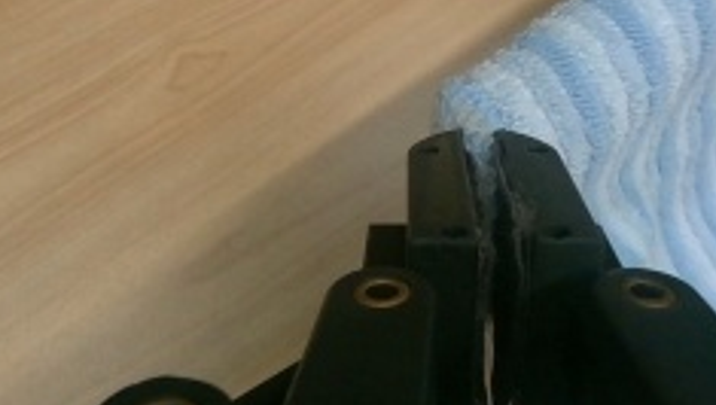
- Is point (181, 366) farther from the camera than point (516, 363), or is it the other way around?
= point (181, 366)
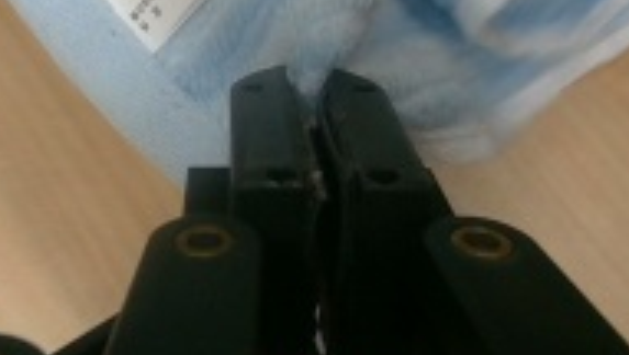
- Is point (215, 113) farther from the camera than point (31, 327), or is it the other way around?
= point (31, 327)
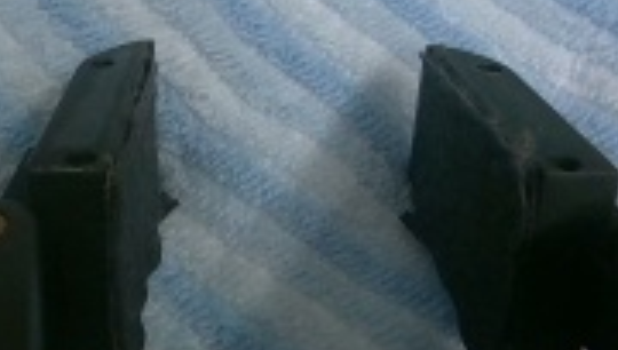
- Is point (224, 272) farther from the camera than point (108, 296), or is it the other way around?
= point (224, 272)
